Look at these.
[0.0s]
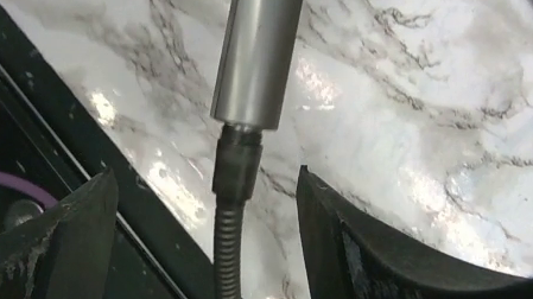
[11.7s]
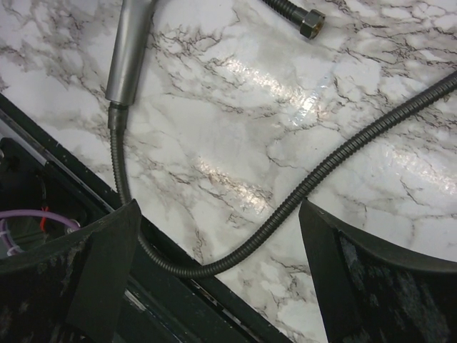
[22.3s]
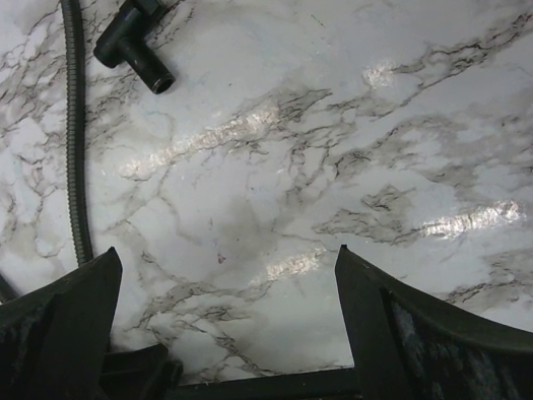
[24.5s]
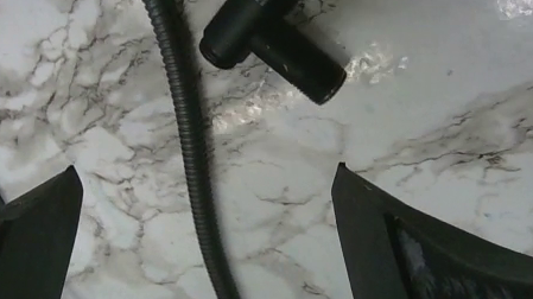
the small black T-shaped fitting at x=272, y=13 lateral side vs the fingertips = Right.
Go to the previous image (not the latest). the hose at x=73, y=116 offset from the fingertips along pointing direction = 19.4 cm.
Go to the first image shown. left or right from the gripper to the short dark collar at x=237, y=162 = Right.
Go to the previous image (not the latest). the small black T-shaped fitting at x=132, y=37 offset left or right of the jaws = 7.5 cm to the left.
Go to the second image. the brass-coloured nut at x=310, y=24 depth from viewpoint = 25.1 cm.
